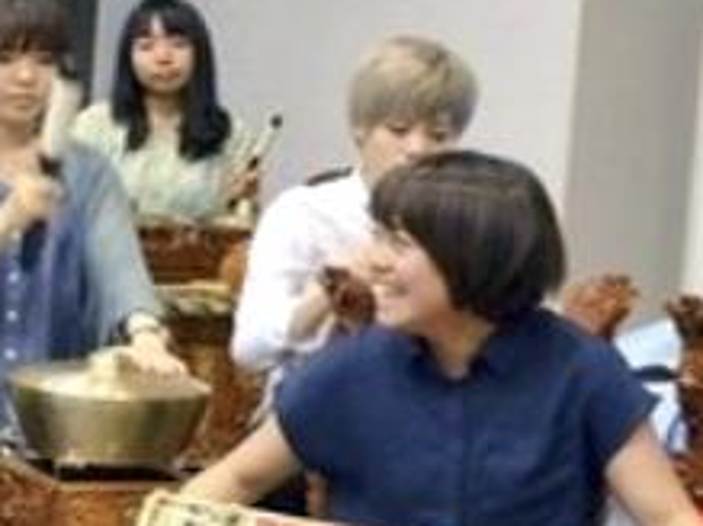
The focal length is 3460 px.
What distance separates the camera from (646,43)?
7246mm

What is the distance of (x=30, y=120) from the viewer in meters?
5.16

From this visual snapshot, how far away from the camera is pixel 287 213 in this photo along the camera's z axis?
512cm

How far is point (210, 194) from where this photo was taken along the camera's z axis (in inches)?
260

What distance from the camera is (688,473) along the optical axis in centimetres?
517

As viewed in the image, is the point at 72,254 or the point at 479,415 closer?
the point at 479,415

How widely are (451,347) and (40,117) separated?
4.25 feet

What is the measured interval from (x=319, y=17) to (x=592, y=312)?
3.22 metres

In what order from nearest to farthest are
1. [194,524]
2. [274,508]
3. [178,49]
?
[194,524] → [274,508] → [178,49]

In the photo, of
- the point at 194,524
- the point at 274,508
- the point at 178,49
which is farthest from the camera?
the point at 178,49

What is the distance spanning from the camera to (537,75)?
7.25m

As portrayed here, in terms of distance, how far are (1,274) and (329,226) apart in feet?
1.64

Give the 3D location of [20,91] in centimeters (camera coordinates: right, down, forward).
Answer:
(-49, -25, 511)

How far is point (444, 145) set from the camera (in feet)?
16.6

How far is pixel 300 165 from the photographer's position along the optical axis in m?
8.34

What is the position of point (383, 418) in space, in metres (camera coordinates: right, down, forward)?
(0.04, 0.18, 4.05)

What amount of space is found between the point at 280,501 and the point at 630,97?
2.63m

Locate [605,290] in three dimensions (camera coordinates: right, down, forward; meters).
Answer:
(0.38, 0.04, 5.18)

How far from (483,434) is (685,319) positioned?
3.60 ft

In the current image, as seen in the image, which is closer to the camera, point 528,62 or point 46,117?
point 46,117

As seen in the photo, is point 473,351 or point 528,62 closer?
point 473,351

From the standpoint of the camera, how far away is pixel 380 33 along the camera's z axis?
798 centimetres

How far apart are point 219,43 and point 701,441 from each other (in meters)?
3.89
